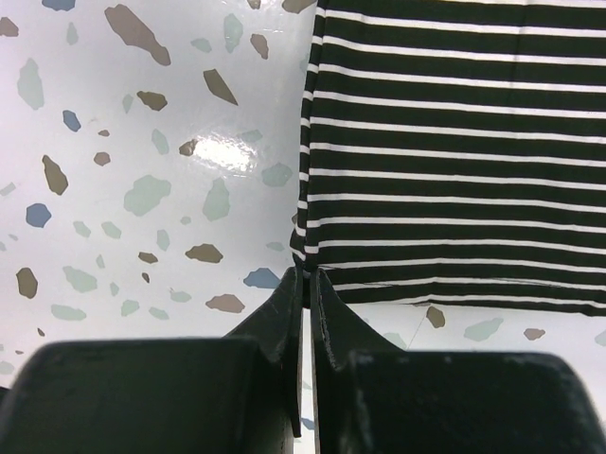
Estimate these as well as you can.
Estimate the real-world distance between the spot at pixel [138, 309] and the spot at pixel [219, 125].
approx. 11.6 centimetres
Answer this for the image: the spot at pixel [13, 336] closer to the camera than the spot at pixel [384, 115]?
no
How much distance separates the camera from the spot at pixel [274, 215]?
approx. 17.9 centimetres
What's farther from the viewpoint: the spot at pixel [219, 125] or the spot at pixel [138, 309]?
the spot at pixel [138, 309]
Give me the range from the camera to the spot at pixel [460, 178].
approx. 16.3 centimetres
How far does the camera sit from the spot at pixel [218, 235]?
approx. 18.6 centimetres
